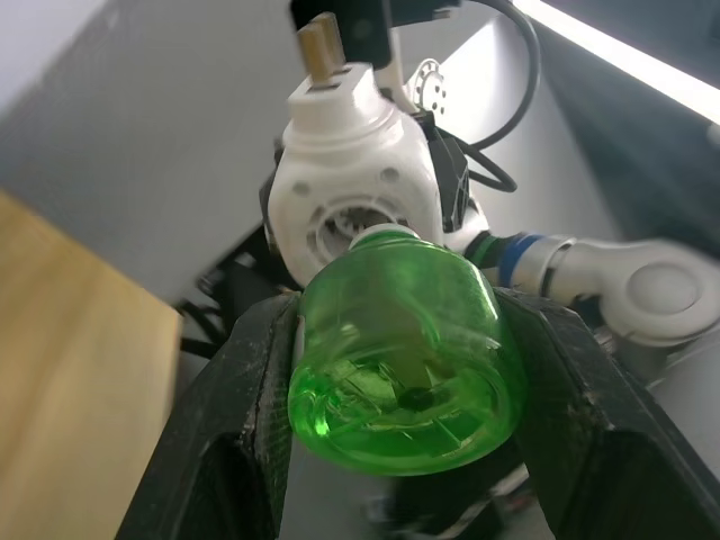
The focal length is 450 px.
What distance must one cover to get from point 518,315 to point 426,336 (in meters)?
0.022

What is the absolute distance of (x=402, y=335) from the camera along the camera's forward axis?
6.8 cm

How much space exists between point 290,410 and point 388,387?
1.7cm

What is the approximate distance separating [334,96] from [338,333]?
0.238ft

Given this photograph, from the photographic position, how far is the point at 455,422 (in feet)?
0.256

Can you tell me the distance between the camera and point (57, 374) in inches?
15.25

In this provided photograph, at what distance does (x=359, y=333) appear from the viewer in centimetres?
6.9

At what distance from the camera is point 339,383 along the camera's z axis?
72 mm

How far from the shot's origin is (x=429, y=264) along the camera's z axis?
0.082 metres

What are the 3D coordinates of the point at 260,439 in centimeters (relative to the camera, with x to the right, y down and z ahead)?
(-1.3, 2.4, 6.1)

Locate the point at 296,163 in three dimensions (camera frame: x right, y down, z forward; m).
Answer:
(-0.017, -0.029, 0.128)

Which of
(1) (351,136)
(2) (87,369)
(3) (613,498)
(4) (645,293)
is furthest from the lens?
(2) (87,369)

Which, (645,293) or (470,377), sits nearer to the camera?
(470,377)

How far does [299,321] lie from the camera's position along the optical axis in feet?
0.274

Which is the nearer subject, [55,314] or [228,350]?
[228,350]

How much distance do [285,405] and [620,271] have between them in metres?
0.284

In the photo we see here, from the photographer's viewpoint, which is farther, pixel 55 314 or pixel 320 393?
pixel 55 314

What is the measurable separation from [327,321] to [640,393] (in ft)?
0.156

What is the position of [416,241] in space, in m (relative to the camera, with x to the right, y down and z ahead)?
(0.012, -0.005, 0.091)

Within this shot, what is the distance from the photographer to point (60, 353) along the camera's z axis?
40.3cm

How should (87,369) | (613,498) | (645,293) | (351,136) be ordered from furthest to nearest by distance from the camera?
(87,369)
(645,293)
(351,136)
(613,498)

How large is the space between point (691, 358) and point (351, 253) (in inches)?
10.21

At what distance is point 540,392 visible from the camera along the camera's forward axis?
0.071 meters
